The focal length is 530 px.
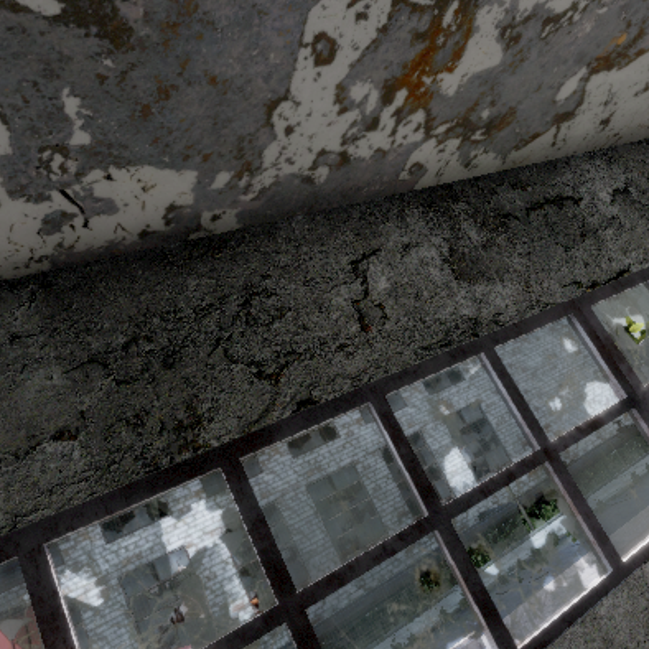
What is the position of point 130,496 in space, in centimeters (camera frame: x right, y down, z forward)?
(-131, 120, 386)

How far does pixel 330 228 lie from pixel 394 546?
9.77 ft

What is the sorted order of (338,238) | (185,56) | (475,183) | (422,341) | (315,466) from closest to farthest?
1. (185,56)
2. (422,341)
3. (338,238)
4. (475,183)
5. (315,466)

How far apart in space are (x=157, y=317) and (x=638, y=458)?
89.3 feet

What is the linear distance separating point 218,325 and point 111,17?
227 centimetres

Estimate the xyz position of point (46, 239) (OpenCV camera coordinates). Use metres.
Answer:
(-1.96, -0.61, 4.15)

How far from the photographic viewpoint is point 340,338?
15.5ft

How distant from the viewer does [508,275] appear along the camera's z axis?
18.0ft

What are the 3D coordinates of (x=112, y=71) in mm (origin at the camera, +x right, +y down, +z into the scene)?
(-1152, -1409, 3182)

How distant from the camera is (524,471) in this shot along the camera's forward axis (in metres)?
4.51

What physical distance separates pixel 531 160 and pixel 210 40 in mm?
4481

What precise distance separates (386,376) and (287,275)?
1280 millimetres

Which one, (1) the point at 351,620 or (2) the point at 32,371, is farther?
(1) the point at 351,620

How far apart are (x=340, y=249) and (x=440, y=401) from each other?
90.1 feet

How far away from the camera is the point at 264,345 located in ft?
14.9

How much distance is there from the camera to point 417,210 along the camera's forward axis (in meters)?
5.62

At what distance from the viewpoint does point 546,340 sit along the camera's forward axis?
1376 inches

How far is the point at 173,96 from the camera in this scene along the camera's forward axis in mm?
3481

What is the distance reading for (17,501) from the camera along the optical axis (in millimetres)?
3688

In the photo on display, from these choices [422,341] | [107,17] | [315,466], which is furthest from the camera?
[315,466]

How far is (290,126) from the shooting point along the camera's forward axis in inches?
162

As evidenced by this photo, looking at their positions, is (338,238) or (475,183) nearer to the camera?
(338,238)

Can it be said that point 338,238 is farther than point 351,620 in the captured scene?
No
